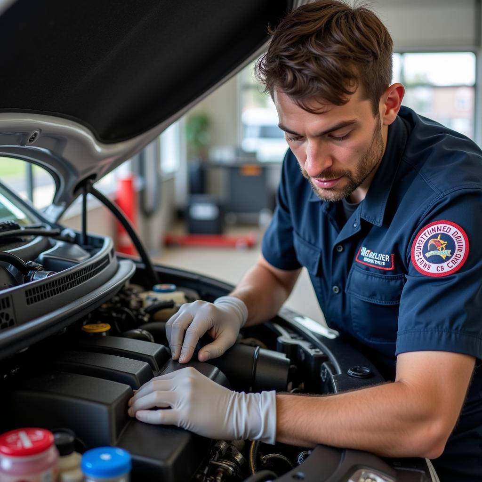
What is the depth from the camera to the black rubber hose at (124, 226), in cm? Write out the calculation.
Edges: (91, 184), (158, 282)
Real span across the line of sight ~ 36.3 cm
Span in pixels = sqrt((158 - 91)**2 + (282 - 184)**2) = 119 px
Focal length ~ 560 px
Distance = focal length * real span / span in pixels = 560 * 36.3 / 119 = 170.8 cm
